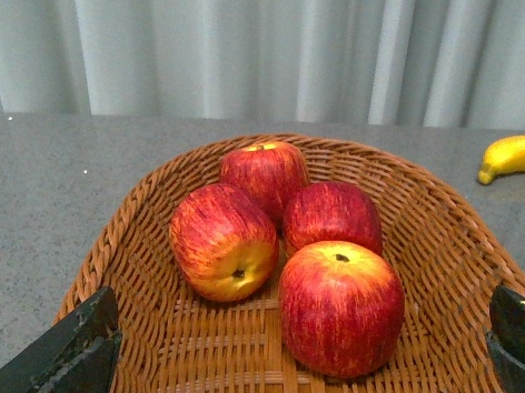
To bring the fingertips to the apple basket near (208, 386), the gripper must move 3 centimetres to the left, 14 centimetres down and 8 centimetres forward.
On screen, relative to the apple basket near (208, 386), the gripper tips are higher.
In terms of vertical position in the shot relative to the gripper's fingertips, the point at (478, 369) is further down.
